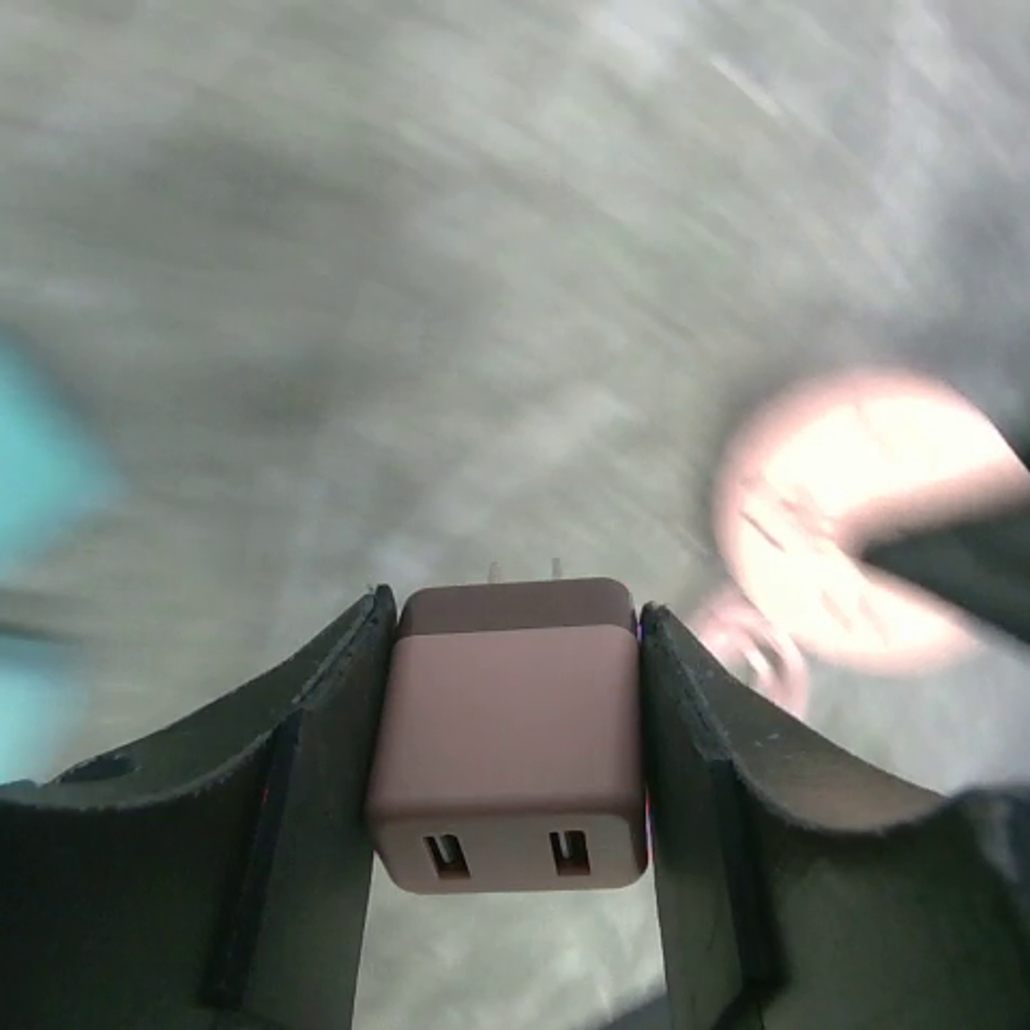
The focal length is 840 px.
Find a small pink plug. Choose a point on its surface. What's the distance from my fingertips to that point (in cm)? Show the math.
Where the fingertips would meet: pixel (523, 620), depth ~ 14.9 cm
Small pink plug: pixel (511, 730), depth ~ 11.6 cm
Forward = object depth - fingertip depth = 11.6 - 14.9 = -3.3 cm
Right of the fingertips ~ 0.0 cm
Down from the fingertips ~ 1.1 cm
Distance = sqrt(forward**2 + right**2 + down**2) = sqrt((-3.3)**2 + 0.0**2 + 1.1**2) = 3.5 cm
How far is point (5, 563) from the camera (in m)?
0.190
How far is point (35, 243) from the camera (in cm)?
17.4
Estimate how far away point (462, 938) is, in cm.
32.9
